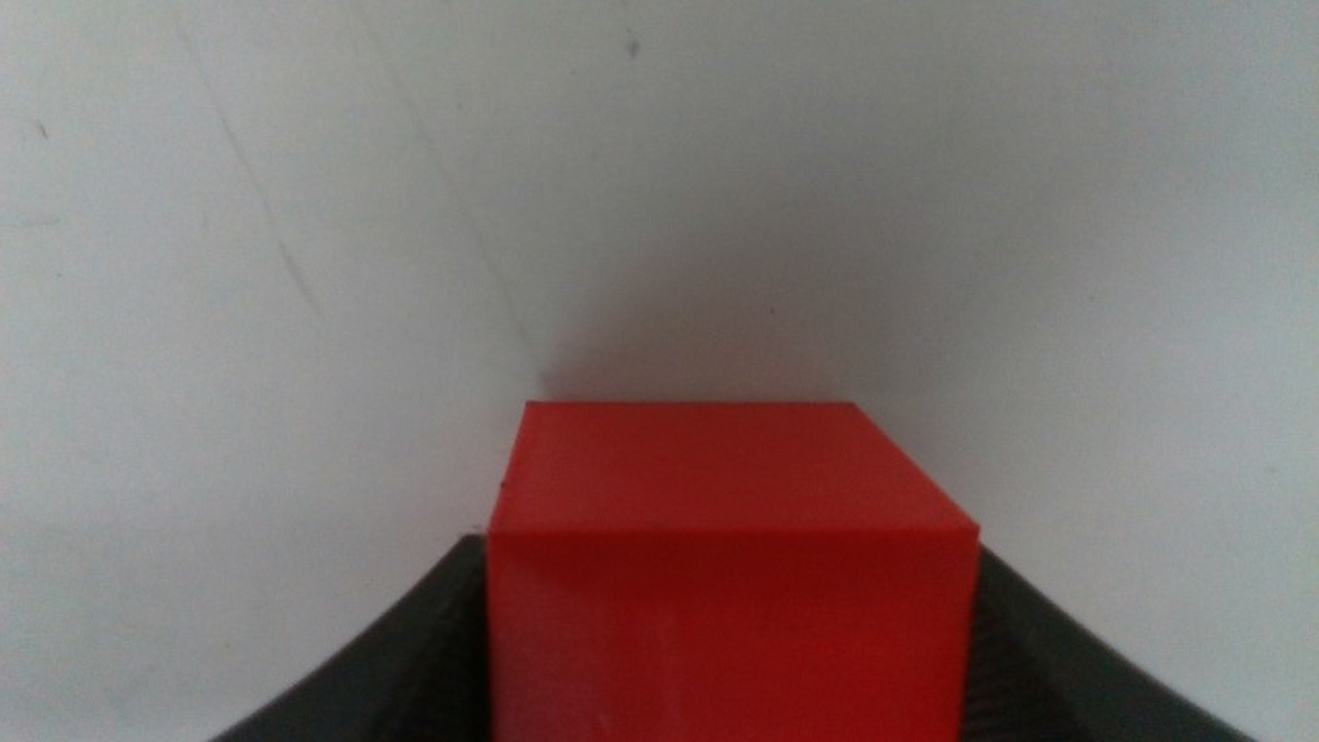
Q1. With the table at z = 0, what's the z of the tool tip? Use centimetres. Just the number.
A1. 3.0

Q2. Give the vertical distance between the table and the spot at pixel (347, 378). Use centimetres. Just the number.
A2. 0.0

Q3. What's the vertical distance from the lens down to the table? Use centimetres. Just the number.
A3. 13.7

